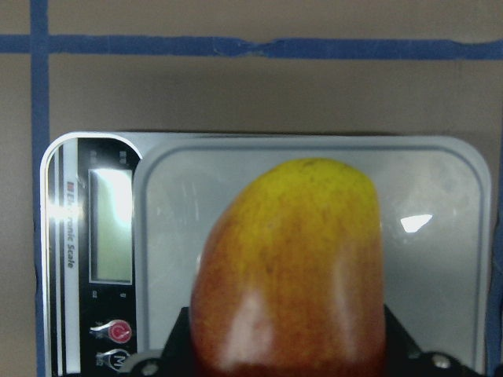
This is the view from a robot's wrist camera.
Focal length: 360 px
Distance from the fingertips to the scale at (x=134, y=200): 0.09 meters.
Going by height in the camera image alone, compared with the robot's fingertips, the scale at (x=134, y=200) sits higher.
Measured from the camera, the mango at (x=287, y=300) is 0.13 meters away.
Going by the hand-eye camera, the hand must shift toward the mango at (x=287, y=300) up.
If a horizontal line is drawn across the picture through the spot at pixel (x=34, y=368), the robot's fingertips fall above it.
